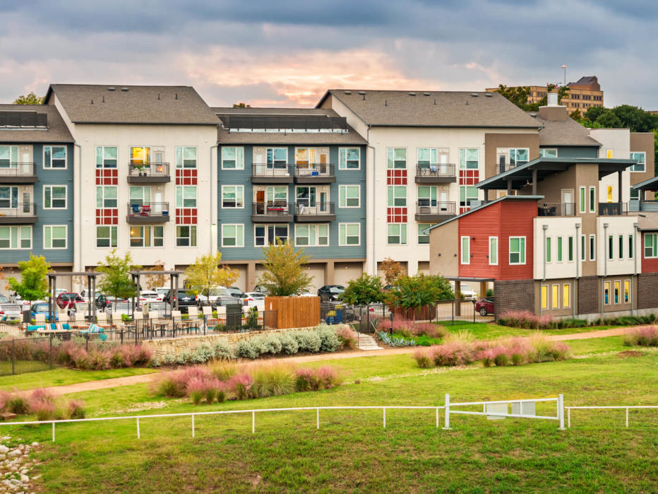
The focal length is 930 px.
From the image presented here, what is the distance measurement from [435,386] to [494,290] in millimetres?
19724

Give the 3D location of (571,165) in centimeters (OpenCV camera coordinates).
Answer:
(1431, -479, 5524)

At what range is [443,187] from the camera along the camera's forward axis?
74.1 metres

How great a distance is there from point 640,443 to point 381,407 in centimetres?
722

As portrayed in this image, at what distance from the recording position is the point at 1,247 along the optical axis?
6575cm

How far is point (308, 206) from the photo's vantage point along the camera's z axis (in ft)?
237

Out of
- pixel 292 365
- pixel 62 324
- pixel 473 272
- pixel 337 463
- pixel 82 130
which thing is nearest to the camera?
pixel 337 463

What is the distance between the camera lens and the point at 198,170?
227ft

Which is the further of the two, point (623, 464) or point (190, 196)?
point (190, 196)

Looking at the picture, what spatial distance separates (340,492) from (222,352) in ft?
63.3

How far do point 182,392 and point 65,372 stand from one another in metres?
7.26

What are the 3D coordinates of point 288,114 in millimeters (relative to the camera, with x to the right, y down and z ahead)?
(-3421, -11116, 78256)

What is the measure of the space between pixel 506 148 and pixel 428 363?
3760 centimetres

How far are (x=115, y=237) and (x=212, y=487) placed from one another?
46420mm

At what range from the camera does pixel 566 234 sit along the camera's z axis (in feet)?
179

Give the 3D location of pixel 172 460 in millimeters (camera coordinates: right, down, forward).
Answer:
(-4098, 5587, 24291)

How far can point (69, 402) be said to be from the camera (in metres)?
28.7

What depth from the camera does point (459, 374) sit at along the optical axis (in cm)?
3794

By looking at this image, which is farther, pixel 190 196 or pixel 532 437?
pixel 190 196

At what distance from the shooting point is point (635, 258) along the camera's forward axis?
57869 mm

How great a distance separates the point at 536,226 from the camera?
53713mm

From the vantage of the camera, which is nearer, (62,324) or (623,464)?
(623,464)

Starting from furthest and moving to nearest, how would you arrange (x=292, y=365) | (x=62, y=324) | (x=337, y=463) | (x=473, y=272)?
(x=473, y=272) > (x=62, y=324) > (x=292, y=365) > (x=337, y=463)
